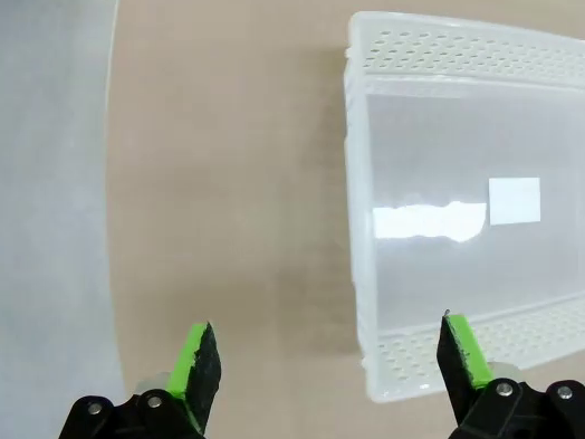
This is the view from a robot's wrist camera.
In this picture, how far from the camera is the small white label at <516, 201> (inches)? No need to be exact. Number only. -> 12
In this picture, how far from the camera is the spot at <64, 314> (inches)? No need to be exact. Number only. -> 33
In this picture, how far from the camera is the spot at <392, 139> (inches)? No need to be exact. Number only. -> 11
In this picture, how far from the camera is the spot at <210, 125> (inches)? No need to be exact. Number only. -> 11
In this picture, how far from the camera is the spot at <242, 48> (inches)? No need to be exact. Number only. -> 11
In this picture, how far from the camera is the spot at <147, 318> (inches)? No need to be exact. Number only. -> 10
